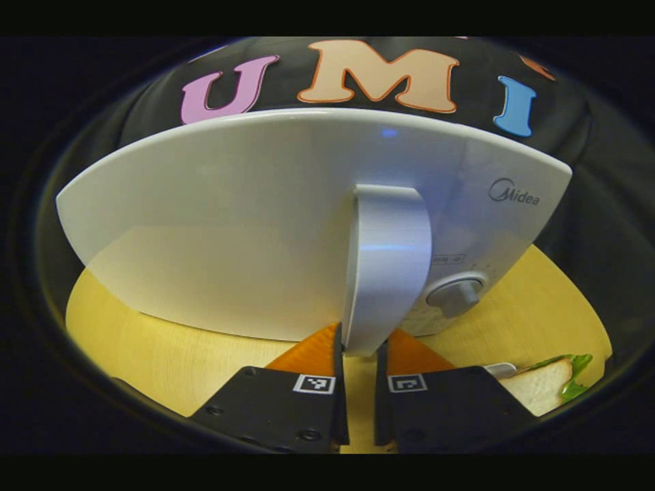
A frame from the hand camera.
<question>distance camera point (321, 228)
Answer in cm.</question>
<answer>It's roughly 10.0 cm from the lens.</answer>
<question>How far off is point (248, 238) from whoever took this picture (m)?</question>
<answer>That's 0.107 m.</answer>
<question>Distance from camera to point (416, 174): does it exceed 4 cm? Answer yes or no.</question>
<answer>yes</answer>
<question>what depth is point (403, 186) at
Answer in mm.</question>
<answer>It's roughly 82 mm from the lens.</answer>
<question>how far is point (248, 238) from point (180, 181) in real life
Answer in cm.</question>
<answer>Approximately 4.9 cm.</answer>
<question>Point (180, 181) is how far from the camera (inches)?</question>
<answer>Around 3.3 in.</answer>
